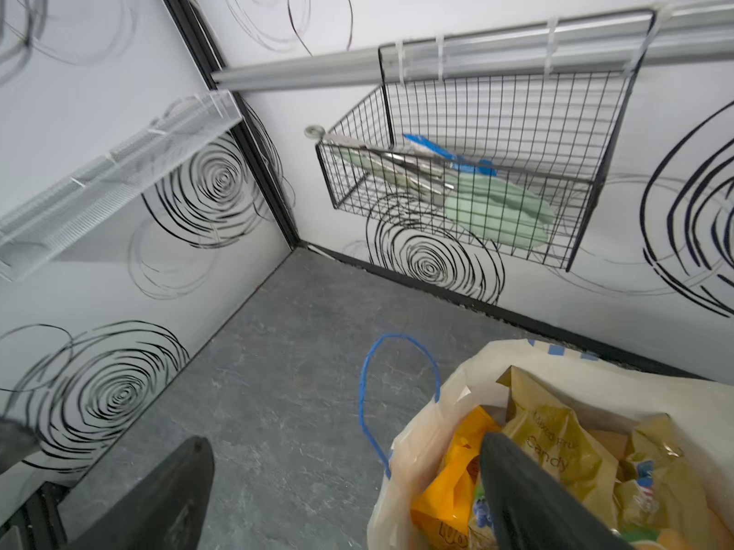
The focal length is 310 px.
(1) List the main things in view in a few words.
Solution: wire basket, white shelf, paper bag, packets, grey surface
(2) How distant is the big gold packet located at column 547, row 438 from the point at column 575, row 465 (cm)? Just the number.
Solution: 2.8
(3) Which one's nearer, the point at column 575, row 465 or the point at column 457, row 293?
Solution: point at column 575, row 465
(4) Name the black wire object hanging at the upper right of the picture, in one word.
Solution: basket
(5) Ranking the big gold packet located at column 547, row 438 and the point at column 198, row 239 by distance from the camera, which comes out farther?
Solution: point at column 198, row 239
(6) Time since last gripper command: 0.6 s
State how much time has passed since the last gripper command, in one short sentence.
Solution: It has been 0.6 s since the last gripper command.
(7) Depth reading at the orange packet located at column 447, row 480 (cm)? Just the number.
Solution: 28.2
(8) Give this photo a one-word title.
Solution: Groceries
